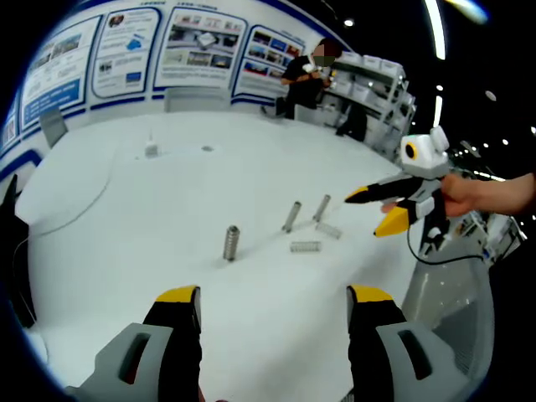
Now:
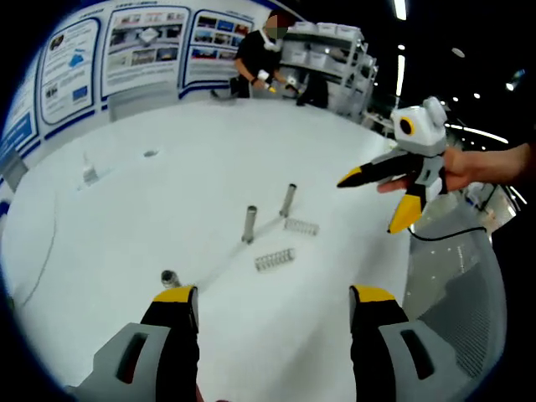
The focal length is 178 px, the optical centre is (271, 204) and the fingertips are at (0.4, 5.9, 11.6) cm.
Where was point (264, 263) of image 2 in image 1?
[297, 247]
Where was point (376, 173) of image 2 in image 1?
[381, 193]
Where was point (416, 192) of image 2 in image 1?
[406, 205]
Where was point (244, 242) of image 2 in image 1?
[283, 231]
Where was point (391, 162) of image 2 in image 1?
[396, 184]
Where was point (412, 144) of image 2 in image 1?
[415, 168]
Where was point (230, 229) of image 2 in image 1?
[274, 219]
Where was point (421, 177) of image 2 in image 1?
[415, 195]
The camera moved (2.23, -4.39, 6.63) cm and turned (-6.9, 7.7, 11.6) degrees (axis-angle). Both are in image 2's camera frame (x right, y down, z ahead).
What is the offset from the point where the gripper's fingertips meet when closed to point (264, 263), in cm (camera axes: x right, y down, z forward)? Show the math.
Match in image 1: (297, 247)
Lens distortion: small
Corrected for the turn = (297, 247) rotated by (6.9, -7.7, -11.6) degrees = (278, 221)
Shift in y = 221 - 263 = -42 px
Pixels from centre = 221 - 204 = 17 px
Depth = (focal length * move down - pixels from centre * move ahead) / shift = (178 * (-4.39) - 17 * 6.63) / (-42) = (-781.42 - 112.71) / (-42) = -894.13 / (-42) = 21.3 cm
Right of the camera: about -0.8 cm
Down from the camera: about 7.3 cm
From the fingertips = (right, down, depth) - fingertips = (-0.8, 7.3, 21.3) - (0.4, 5.9, 11.6) = (-1.2, 1.4, 9.7) cm
Would closing now pinch that exact spot? no
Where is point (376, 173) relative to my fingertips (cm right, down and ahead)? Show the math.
Match in image 1: (381, 193)
Lens distortion: too large to triangulate
Estimated depth: about 23.5 cm
Right of the camera: about 16.1 cm
Down from the camera: about -4.8 cm
From the fingertips = (right, down, depth) - fingertips = (16.1, -4.8, 23.5) - (0.4, 5.9, 11.6) = (15.7, -10.7, 11.9) cm
Would closing now pinch that exact spot? no
